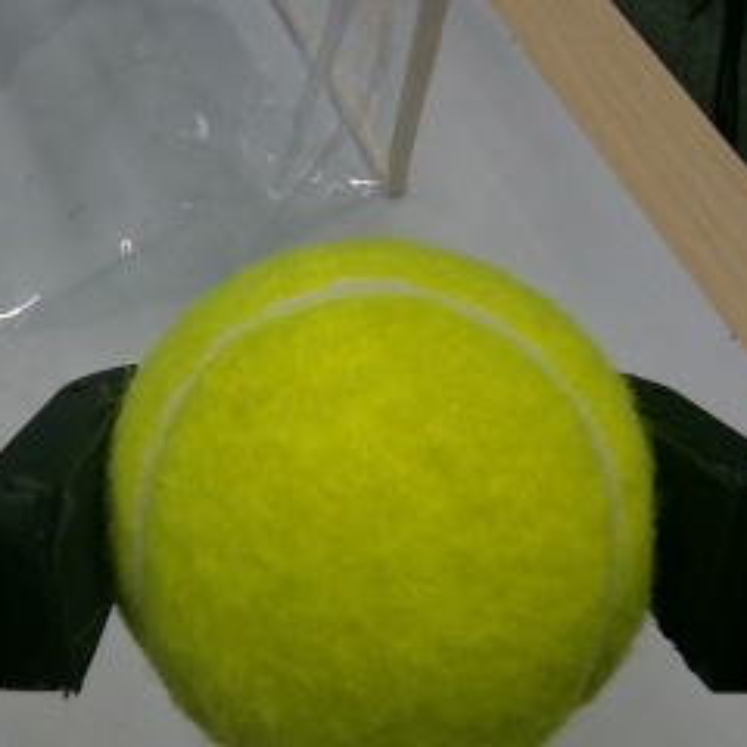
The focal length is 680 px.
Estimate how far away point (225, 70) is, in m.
0.352
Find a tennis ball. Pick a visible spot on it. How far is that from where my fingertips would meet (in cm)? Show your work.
Where the fingertips would meet: at (357, 412), depth ≈ 11.2 cm
Tennis ball: at (381, 499), depth ≈ 6.1 cm
Ahead = object depth − fingertip depth = 6.1 − 11.2 = -5.1 cm
Right of the fingertips ≈ -0.2 cm
Down from the fingertips ≈ 0.5 cm
Straight-line distance = √(ahead² + right² + down²) = √((-5.1)² + (-0.2)² + 0.5²) = 5.1 cm
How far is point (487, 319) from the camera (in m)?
0.069
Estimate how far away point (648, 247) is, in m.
0.336
